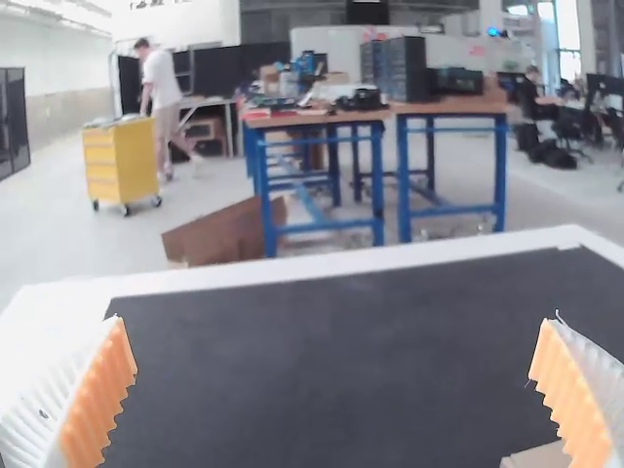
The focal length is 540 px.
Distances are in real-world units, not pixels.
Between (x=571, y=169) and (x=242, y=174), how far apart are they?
3414 millimetres

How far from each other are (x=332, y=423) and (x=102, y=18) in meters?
9.28

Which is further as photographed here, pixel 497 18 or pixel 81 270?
pixel 497 18

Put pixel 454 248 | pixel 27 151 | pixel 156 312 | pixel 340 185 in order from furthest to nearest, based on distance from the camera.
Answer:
pixel 27 151, pixel 340 185, pixel 454 248, pixel 156 312

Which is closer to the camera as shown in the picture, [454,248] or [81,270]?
[454,248]

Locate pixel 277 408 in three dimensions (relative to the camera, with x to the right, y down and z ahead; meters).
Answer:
(-0.068, 0.191, 0.600)

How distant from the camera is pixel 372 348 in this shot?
73.4 cm

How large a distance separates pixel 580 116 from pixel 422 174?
99.95 inches

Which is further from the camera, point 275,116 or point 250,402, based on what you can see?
point 275,116

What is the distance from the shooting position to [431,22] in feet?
24.24

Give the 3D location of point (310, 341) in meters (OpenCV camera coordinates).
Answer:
(-0.037, 0.140, 0.761)

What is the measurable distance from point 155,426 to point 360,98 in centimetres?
241.6

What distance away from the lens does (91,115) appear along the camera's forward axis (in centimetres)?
823.2

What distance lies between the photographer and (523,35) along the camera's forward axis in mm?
6873

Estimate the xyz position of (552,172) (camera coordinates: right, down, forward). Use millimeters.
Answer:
(2170, -721, 4984)

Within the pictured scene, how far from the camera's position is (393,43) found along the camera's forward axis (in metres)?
2.80

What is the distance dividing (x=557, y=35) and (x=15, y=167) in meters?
8.11

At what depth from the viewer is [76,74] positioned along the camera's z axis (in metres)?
7.64

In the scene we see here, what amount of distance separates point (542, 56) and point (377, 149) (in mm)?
5318

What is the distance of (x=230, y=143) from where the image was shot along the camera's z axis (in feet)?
20.59

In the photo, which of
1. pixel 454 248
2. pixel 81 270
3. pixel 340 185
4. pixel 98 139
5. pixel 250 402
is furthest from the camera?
pixel 340 185

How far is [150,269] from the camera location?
9.575 ft

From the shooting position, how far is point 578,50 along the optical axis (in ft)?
20.89
